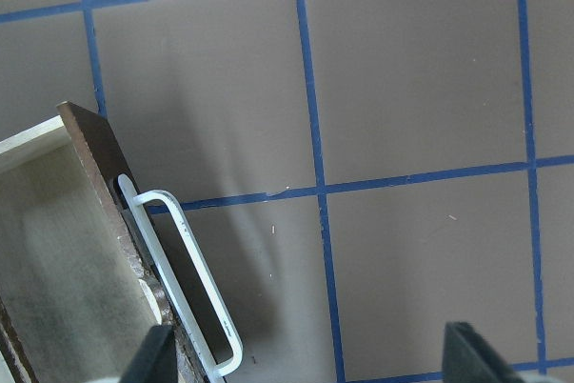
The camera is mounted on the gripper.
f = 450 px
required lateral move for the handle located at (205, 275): left
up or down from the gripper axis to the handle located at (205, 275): down
